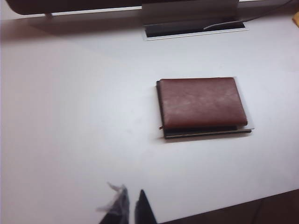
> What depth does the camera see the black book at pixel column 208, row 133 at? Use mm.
Approx. 561 millimeters.
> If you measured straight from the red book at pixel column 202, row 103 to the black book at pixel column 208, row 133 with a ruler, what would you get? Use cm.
Approx. 8.1 centimeters.
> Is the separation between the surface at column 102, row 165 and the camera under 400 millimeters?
No.
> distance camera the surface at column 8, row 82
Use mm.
Approx. 607 millimeters.
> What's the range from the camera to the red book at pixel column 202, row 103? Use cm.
Approx. 57.0 centimeters.
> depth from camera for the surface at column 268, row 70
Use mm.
Approx. 704 millimeters.
